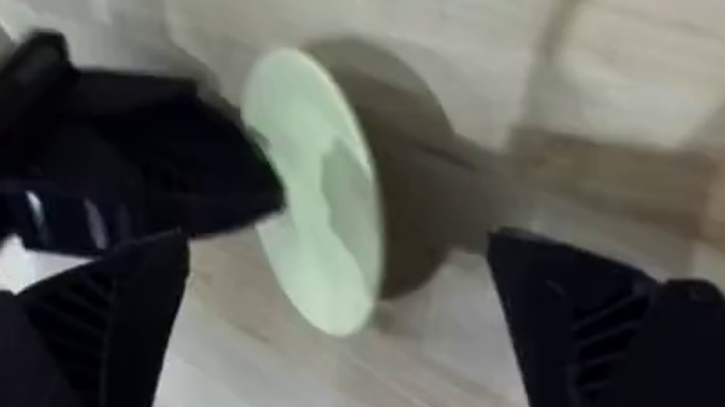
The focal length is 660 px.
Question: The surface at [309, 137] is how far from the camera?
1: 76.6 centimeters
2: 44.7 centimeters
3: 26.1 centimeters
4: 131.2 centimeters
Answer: 3

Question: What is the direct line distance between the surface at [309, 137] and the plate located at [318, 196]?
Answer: 2.4 centimeters.

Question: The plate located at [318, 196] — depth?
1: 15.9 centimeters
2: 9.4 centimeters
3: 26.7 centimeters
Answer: 3

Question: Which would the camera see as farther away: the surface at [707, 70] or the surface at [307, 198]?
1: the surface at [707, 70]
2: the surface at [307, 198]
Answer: 2

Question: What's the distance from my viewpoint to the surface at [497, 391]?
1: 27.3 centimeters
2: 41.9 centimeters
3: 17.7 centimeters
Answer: 1

